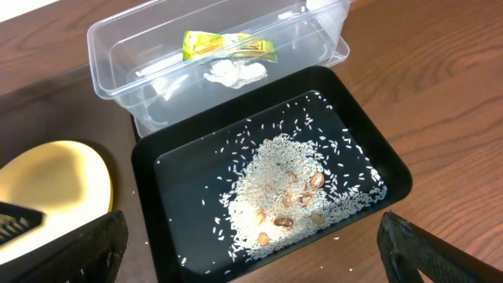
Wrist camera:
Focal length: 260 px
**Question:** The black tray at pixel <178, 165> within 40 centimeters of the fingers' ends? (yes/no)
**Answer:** Yes

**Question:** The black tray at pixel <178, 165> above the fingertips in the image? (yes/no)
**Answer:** Yes

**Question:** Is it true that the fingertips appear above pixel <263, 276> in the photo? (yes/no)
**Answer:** Yes

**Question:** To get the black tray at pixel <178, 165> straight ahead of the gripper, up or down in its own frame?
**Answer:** Down

